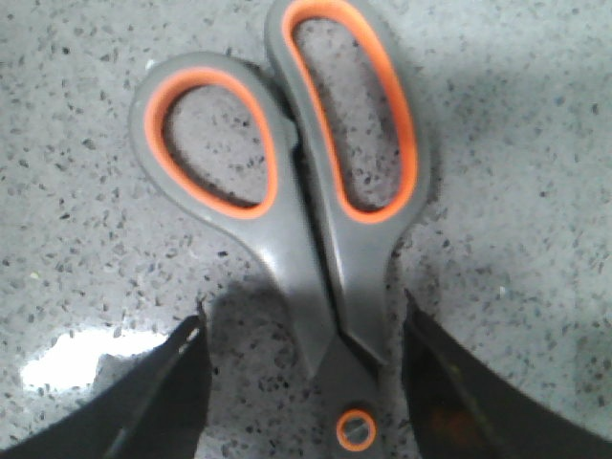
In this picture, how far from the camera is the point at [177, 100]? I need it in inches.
Somewhere near 5.1 in.

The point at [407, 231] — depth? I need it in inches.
I'd estimate 5.3 in.

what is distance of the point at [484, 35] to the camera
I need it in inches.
Close to 5.5 in.

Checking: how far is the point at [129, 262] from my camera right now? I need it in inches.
5.0 in or so.

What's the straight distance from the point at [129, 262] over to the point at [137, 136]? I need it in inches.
Around 1.3 in, point to point.

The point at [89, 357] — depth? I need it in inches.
Somewhere near 4.9 in.

